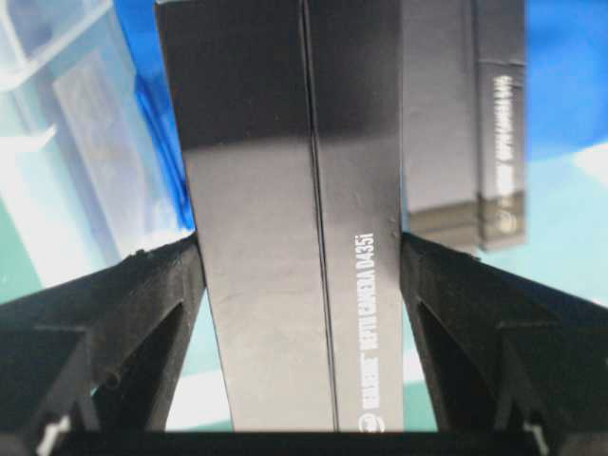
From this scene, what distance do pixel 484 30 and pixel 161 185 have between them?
0.17 metres

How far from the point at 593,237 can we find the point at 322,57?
312 millimetres

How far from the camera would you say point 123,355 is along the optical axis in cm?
11.4

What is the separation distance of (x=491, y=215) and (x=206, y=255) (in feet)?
0.55

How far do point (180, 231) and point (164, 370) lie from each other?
0.22 m

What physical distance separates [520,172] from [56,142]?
19.0 cm

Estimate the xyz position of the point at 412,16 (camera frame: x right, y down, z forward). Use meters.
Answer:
(0.046, -0.080, 0.234)

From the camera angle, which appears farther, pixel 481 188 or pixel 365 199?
pixel 481 188

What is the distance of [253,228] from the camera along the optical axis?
0.15m

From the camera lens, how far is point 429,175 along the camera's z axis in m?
0.27

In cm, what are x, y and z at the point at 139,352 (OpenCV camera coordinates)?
(-3.5, 2.9, 13.6)

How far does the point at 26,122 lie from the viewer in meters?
0.19

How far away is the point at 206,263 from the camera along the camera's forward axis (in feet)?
0.50

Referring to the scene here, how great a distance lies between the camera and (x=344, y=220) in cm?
15.1

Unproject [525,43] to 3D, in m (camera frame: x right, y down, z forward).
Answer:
(0.093, -0.072, 0.241)

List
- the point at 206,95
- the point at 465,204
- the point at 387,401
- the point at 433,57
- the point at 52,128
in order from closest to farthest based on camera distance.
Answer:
1. the point at 206,95
2. the point at 387,401
3. the point at 52,128
4. the point at 433,57
5. the point at 465,204

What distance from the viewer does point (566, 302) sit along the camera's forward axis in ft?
0.33

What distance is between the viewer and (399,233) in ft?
0.51

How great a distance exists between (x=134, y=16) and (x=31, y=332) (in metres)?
0.22

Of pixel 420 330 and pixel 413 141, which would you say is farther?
pixel 413 141

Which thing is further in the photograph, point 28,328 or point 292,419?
point 292,419

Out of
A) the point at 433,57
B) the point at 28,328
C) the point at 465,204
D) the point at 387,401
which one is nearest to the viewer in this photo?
the point at 28,328

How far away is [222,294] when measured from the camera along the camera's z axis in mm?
157
